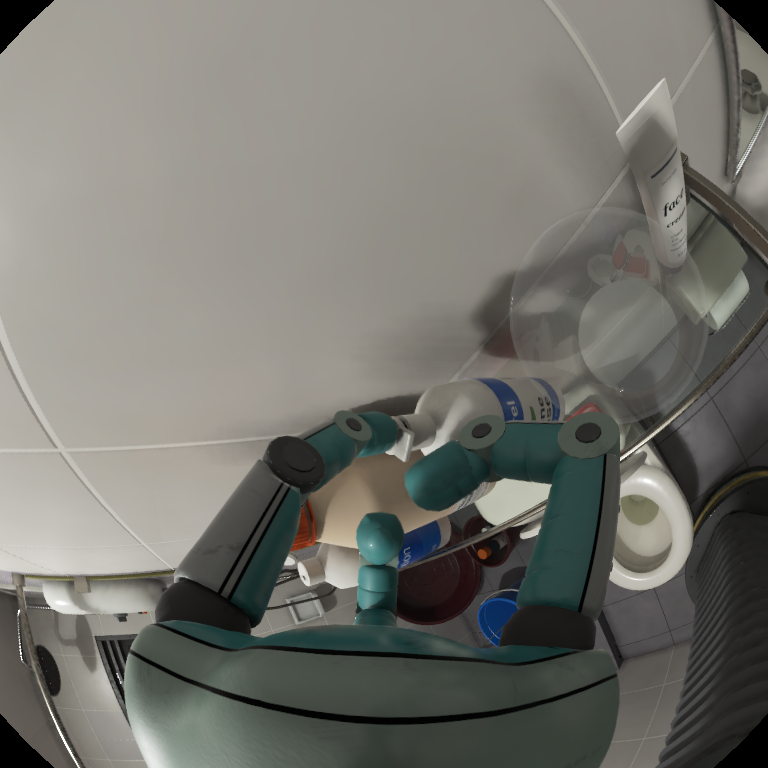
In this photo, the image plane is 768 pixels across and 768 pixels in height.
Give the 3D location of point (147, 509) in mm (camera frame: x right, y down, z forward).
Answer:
(-234, 124, 220)

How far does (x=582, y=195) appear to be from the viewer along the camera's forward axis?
0.132m

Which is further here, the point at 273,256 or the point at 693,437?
the point at 693,437

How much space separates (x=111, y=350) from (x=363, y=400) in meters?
0.166

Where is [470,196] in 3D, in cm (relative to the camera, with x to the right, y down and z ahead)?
(3.8, -8.3, 11.4)

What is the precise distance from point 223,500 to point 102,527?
168 mm

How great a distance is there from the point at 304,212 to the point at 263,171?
0.022 m

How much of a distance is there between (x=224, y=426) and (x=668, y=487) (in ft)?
3.258

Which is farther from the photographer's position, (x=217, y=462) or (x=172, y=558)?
(x=172, y=558)

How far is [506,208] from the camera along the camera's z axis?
12.6cm

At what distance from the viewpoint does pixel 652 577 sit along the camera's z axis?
1.724 feet

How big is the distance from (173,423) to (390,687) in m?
0.183

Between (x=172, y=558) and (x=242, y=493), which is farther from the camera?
(x=172, y=558)

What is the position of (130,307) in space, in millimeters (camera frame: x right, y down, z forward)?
(-99, -30, 87)

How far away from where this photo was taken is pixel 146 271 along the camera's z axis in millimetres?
81

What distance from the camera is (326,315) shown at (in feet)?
0.463

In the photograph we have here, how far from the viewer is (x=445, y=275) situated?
0.151 metres

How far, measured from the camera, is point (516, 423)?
3.38 inches

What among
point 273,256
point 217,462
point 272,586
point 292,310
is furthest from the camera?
point 217,462

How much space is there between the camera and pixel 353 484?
19.2 centimetres

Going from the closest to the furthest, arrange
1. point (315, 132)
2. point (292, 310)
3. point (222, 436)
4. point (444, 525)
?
point (315, 132), point (292, 310), point (222, 436), point (444, 525)

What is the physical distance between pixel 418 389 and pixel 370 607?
6.67 inches

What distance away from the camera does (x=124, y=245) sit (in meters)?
0.069
